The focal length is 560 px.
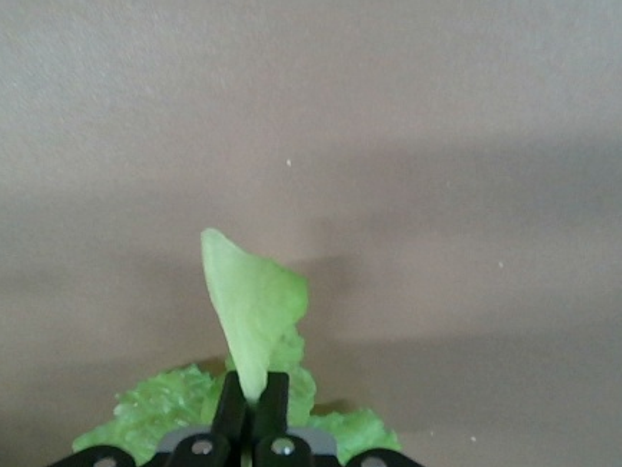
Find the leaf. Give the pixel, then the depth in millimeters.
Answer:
(251, 314), 169 millimeters

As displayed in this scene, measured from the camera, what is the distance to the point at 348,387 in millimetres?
200

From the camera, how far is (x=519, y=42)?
174 mm

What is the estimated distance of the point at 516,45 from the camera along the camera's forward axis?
174 mm

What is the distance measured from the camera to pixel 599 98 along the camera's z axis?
0.177 meters

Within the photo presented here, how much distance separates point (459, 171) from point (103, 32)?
124 millimetres

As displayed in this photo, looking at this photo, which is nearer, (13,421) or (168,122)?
(168,122)

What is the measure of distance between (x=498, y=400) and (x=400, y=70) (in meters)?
0.120

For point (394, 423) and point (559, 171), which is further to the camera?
point (394, 423)

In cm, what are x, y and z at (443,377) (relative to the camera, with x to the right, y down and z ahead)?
(4.6, 5.0, 19.9)

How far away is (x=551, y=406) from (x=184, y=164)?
154 mm

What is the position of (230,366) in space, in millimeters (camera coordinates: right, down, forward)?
(-28, 45, 192)

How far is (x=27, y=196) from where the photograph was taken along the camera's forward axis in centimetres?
18.5

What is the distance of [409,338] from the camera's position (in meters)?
0.196

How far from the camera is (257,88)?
17.7 centimetres

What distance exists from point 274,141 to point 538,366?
12.0 centimetres

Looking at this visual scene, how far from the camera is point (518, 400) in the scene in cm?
20.0

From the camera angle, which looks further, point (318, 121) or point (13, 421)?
point (13, 421)
